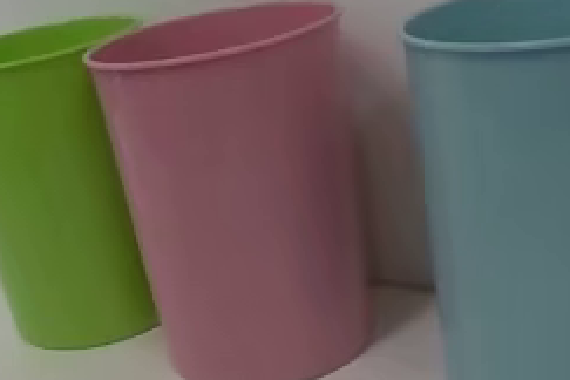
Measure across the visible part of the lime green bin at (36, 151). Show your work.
Real span: about 26.0 cm
Edge pixels: (30, 30), (53, 346)
Span in the image = sqrt((53 - 30)^2 + (346 - 30)^2) = 317 px
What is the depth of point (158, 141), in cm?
54.5
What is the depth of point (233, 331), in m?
0.588
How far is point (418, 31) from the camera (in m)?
0.499
